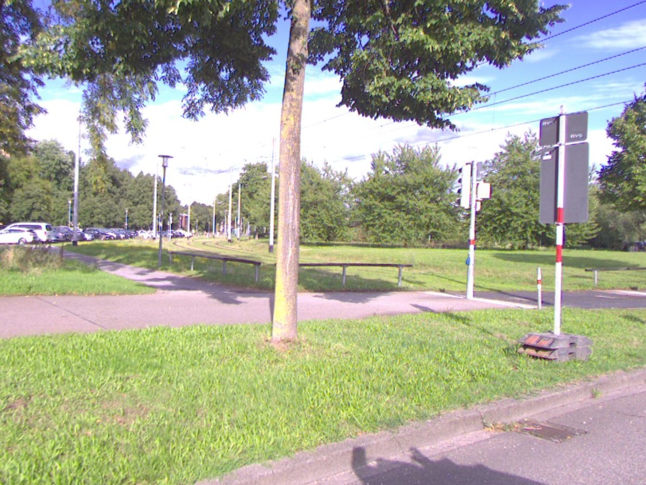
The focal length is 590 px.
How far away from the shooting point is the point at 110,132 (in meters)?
12.7

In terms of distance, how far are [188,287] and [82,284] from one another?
2815 mm

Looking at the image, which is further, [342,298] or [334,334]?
[342,298]

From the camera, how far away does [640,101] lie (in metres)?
26.7

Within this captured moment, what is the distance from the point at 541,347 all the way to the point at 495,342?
0.90 m

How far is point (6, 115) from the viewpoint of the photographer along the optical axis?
18.5 meters

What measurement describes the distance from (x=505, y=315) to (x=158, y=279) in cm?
905

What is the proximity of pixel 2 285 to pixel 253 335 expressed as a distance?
616 cm

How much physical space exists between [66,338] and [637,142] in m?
24.1

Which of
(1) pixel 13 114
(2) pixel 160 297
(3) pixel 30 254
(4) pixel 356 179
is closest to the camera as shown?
(2) pixel 160 297

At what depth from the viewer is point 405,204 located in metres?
54.4

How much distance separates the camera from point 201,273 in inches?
695

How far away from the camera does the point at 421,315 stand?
11179 mm

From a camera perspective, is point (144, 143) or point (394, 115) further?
point (144, 143)

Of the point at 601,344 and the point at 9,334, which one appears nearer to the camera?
the point at 9,334

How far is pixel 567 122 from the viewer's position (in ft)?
24.7

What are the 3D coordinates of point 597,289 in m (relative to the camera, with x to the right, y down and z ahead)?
(8.87, 1.47, 21.01)

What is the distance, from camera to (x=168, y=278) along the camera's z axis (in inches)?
652

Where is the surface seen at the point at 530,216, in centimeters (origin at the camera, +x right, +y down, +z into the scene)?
(1609, -196, 4972)

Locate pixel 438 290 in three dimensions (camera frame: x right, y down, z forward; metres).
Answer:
(3.29, 1.33, 17.84)

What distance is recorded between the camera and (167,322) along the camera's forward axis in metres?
8.79

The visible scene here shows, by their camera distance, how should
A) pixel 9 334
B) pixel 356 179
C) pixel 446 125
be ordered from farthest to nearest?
pixel 356 179 → pixel 446 125 → pixel 9 334

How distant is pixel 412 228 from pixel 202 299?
4318 cm
